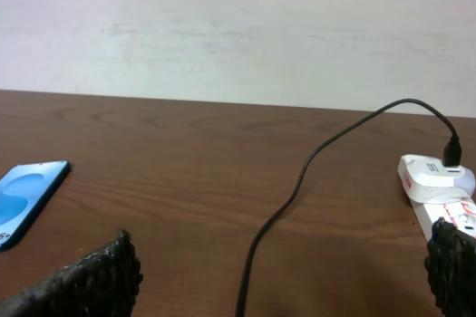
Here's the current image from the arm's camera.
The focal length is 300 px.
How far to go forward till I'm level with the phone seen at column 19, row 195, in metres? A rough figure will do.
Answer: 0.23 m
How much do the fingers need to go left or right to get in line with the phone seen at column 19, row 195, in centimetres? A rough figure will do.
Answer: 32 cm left
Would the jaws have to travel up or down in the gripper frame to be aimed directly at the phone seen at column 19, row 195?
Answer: down
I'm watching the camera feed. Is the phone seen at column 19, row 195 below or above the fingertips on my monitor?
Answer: above
